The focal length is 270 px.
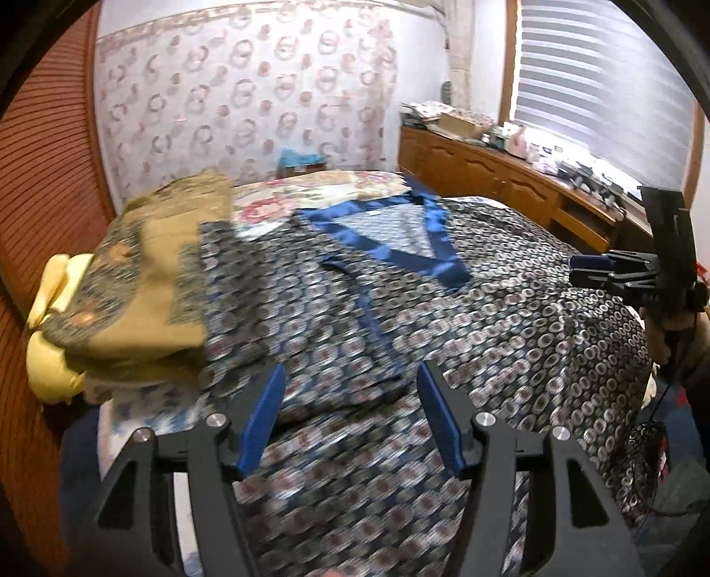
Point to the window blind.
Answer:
[595,89]

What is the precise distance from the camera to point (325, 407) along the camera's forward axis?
0.176 m

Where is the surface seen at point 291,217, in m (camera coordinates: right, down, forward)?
(-0.086, -0.108, 0.366)

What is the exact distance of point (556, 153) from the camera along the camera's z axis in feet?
3.832

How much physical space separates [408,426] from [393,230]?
276 mm

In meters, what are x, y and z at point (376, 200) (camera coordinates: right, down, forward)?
(0.040, -0.162, 0.452)

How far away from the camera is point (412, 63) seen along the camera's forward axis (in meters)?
1.655

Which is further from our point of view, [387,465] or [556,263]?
[556,263]

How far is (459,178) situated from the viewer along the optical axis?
5.407 ft

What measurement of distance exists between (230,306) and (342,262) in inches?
5.80

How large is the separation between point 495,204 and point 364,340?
48.0cm

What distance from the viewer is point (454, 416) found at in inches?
2.96

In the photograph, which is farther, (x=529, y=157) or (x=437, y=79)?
(x=437, y=79)

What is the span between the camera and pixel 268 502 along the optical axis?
0.124 m

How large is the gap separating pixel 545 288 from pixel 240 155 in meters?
2.057

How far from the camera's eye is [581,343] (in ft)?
0.726

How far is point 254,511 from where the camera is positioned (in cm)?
11.8

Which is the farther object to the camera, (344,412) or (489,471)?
(344,412)
